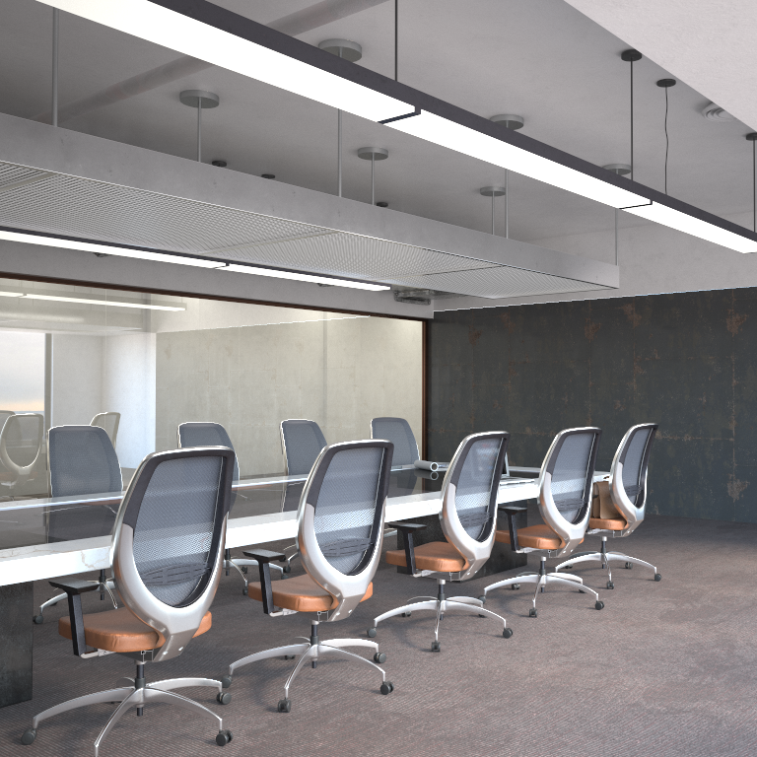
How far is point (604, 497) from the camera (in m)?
6.448
